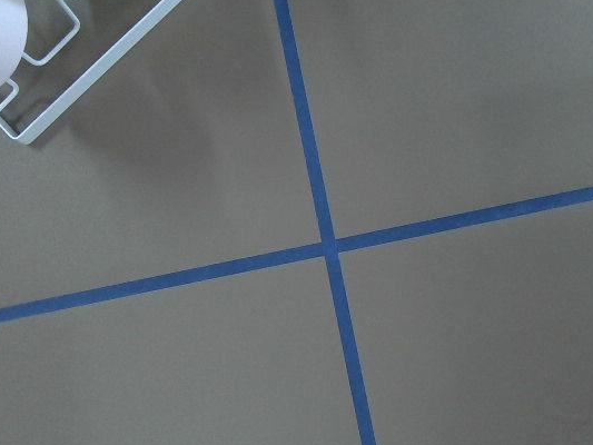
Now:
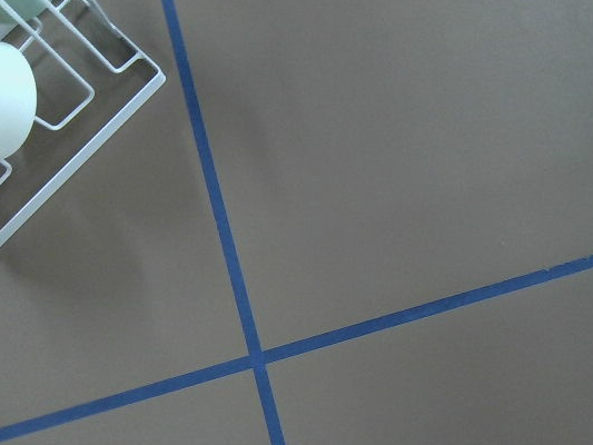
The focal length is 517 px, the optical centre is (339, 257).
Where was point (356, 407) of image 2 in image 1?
[431, 306]
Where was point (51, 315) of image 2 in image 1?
[117, 185]
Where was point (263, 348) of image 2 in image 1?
[336, 236]
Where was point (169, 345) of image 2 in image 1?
[238, 225]
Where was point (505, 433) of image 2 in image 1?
[590, 345]
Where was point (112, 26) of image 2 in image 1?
out of view
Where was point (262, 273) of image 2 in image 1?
[340, 156]
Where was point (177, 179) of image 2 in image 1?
[254, 48]
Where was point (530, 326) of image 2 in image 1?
out of view
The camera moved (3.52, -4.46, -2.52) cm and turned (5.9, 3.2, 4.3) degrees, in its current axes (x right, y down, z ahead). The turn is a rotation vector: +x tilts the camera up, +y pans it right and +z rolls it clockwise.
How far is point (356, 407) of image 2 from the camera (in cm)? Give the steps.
Same point in image 1: (431, 306)
Lens distortion: small
Corrected for the turn = (431, 306) rotated by (-5.9, -3.2, -4.3) degrees = (408, 354)
Shift in y = 354 - 407 = -53 px
Pixels from centre = 354 - 257 = 97 px
Depth = (focal length * move down - pixels from centre * move ahead) / shift = (517 * (-4.46) - 97 * (-2.52)) / (-53) = (-2305.82 - (-244.44)) / (-53) = -2061.38 / (-53) = 38.9 cm
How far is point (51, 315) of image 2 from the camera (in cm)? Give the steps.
Same point in image 1: (117, 185)
Lens distortion: small
Corrected for the turn = (117, 185) rotated by (-5.9, -3.2, -4.3) degrees = (81, 256)
Shift in y = 256 - 315 = -59 px
Pixels from centre = 256 - 257 = -1 px
Depth = (focal length * move down - pixels from centre * move ahead) / shift = (517 * (-4.46) - (-1) * (-2.52)) / (-59) = (-2305.82 - 2.52) / (-59) = -2308.34 / (-59) = 39.1 cm
